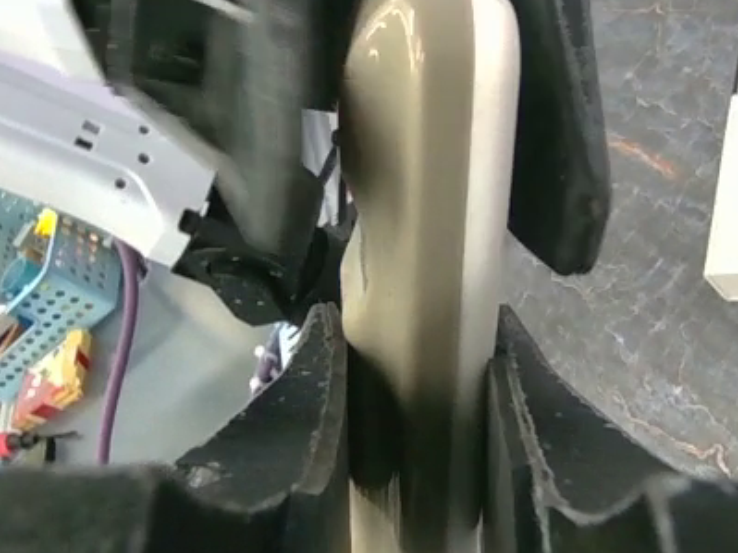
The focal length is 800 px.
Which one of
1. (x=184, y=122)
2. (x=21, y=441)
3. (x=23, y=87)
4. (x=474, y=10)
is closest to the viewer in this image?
(x=474, y=10)

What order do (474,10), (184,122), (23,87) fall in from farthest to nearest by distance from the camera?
(23,87), (184,122), (474,10)

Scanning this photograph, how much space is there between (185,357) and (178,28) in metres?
0.556

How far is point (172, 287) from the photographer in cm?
76.0

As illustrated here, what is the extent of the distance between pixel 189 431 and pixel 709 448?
0.406 metres

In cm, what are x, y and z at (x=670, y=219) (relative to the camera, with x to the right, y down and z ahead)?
(15.8, -3.0, 40.6)

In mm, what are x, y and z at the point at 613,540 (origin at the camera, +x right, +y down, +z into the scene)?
(16, 17, 52)

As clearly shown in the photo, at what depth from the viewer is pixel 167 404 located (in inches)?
26.40

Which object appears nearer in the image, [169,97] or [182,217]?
[169,97]

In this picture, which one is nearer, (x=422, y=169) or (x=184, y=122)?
(x=422, y=169)

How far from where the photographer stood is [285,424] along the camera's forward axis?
9.2 centimetres

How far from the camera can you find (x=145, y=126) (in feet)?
1.420

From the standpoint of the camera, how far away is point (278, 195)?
10.5cm

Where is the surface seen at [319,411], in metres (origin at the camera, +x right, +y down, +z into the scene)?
(-0.006, 0.016, 0.096)

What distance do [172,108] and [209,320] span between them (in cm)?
55.0

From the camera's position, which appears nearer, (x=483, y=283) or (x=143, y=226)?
(x=483, y=283)

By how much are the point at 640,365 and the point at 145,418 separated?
0.444 m

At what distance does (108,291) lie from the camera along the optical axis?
2.663 ft

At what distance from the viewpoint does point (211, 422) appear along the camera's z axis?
0.613 meters

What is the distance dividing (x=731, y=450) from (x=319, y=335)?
10.62 inches

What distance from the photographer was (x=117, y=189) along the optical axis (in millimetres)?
416

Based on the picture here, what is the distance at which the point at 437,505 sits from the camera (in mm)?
118
